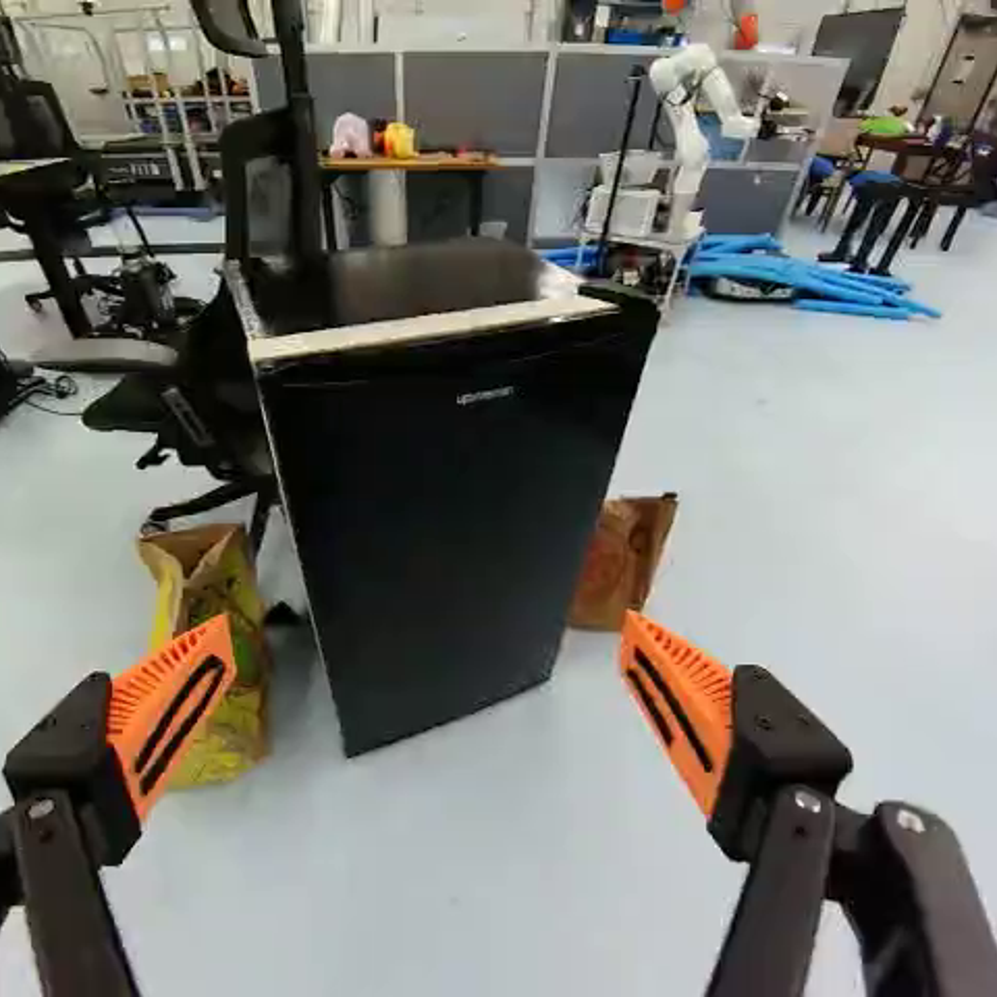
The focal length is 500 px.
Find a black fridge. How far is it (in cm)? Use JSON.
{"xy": [449, 393], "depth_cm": 52.4}
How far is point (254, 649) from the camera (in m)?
1.051
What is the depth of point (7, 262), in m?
3.769
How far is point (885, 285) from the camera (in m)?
2.851
